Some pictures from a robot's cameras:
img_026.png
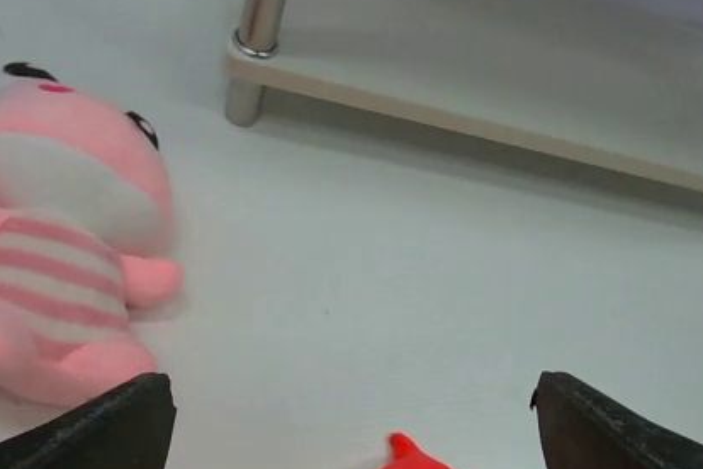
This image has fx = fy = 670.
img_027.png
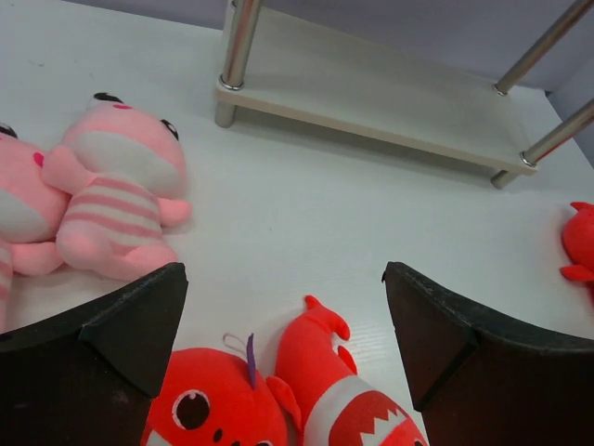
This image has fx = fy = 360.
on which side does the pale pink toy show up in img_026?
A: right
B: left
B: left
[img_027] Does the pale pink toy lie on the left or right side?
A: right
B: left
B: left
